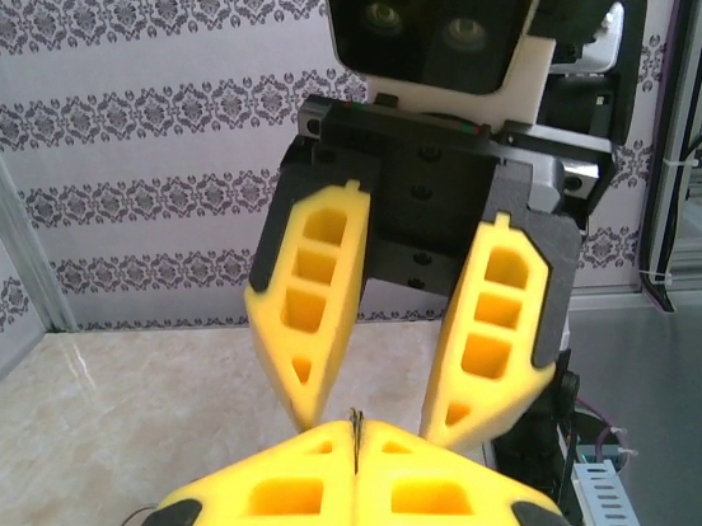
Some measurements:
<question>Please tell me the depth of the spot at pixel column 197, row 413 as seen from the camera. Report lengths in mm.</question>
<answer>Around 653mm.</answer>
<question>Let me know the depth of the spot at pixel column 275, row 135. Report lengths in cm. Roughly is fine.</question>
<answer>73cm from the camera.</answer>
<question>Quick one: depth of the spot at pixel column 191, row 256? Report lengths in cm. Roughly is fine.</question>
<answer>Close to 85cm.</answer>
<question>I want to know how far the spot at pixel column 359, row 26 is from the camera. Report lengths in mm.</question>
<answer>115mm or so.</answer>
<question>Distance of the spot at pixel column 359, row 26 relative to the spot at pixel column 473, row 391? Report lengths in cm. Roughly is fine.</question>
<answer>Straight line: 9cm.</answer>
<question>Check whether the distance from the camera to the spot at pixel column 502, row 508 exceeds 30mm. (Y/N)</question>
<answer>Y</answer>
